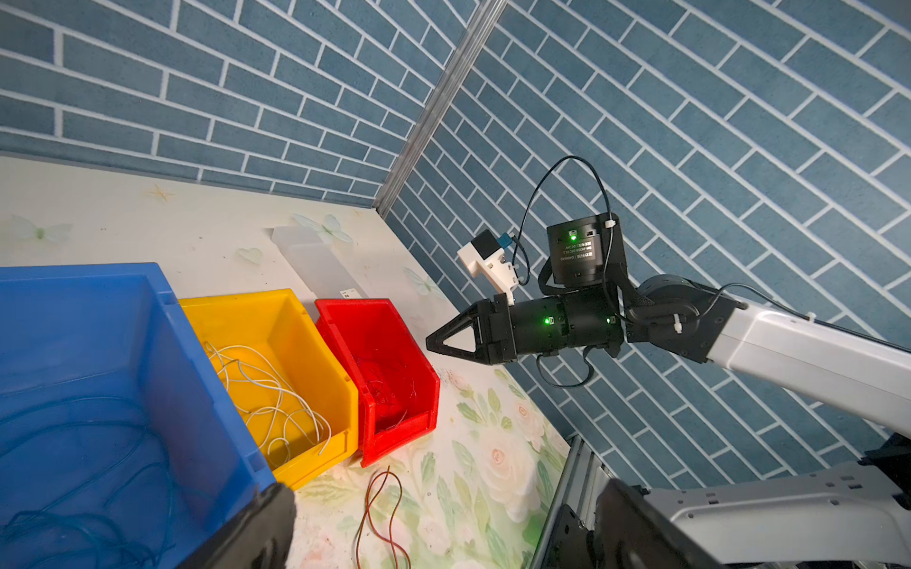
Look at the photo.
The yellow plastic bin at (x=264, y=321) vs. the red plastic bin at (x=365, y=333): which is farther from the gripper fingertips?
A: the red plastic bin
B: the yellow plastic bin
Answer:
A
The blue plastic bin at (x=106, y=366) is the destination. Which way should the yellow plastic bin at (x=264, y=321) be pushed: left or right?
A: right
B: left
Answer:
B
Versus the blue plastic bin at (x=106, y=366), is the red plastic bin at (x=365, y=333) closer or farther in camera depth?
A: closer
B: farther
Answer:
B
